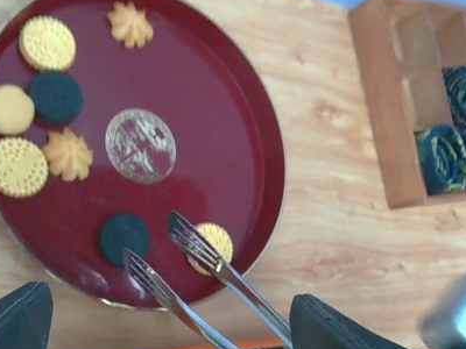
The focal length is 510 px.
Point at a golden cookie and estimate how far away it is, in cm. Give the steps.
Position in the image: (15, 159)
Edge pixels: (16, 137), (16, 197)
Size in the image = 197 - 137 = 60 px
True size ~ 4.8 cm
Depth = focal length * true size / size in the image = 510 * 4.8 / 60 = 40.8 cm
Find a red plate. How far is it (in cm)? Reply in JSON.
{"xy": [184, 78], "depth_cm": 49.7}
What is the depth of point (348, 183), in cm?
59.1
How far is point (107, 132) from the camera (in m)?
0.449
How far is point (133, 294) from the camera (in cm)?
43.4
